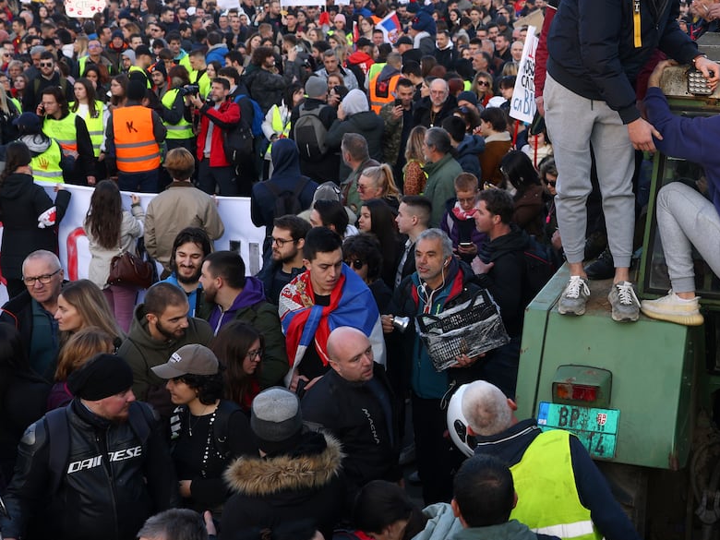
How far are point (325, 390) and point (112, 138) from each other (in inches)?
306

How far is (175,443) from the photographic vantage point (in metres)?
5.91

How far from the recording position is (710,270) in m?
5.57

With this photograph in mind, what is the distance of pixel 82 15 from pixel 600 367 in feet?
64.5

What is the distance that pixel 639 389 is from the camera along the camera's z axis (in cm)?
516

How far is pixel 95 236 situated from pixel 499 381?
3790 mm

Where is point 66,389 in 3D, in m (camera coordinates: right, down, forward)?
(-1.36, 0.56, 6.07)

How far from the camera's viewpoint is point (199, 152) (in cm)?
1413

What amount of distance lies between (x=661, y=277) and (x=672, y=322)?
0.36 meters

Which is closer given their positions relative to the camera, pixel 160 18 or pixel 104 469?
pixel 104 469

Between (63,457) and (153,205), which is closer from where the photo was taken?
(63,457)

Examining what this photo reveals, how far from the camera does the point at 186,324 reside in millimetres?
6564

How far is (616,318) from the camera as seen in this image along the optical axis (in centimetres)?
531

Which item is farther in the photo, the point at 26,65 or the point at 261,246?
the point at 26,65

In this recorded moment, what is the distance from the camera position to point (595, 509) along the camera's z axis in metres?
4.66

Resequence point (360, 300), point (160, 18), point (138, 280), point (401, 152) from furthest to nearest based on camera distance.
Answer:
point (160, 18), point (401, 152), point (138, 280), point (360, 300)

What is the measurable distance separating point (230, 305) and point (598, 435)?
272 cm

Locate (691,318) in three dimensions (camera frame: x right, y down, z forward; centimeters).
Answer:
(138, 20, 523)

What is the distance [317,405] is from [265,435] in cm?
95

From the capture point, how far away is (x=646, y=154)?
6137mm

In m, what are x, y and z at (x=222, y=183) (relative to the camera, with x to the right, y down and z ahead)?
(-1.45, -0.92, 13.77)

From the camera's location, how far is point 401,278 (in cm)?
741

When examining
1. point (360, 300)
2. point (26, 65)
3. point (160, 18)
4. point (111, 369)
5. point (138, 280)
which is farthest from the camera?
point (160, 18)
